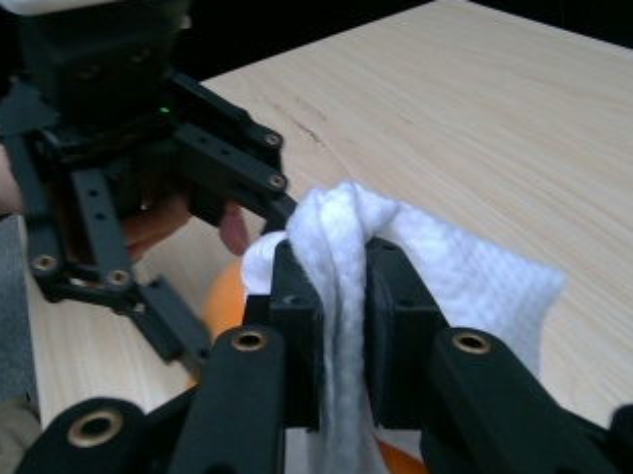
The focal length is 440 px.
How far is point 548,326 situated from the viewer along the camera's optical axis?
250mm

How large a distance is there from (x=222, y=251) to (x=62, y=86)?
183mm

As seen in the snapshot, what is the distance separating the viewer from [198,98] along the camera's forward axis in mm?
182

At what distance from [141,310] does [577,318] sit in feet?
0.757

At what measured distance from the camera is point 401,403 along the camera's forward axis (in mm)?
75

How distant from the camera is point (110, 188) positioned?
0.163m

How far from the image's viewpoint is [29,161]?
0.484 ft

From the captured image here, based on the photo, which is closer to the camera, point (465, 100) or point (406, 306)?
point (406, 306)

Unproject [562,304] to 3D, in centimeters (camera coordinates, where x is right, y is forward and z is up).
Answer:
(14.0, 25.9, -3.8)

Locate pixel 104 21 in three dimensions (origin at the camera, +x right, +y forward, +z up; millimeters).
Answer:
(-71, 143, 72)

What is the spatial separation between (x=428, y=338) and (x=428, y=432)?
15 millimetres

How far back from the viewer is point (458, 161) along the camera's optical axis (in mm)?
364

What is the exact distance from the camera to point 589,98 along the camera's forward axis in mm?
411

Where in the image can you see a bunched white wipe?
(416, 257)

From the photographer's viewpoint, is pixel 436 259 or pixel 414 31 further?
pixel 414 31

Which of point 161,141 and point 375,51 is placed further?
point 375,51

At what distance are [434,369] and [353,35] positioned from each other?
583 mm

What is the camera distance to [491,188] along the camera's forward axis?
33.7 centimetres
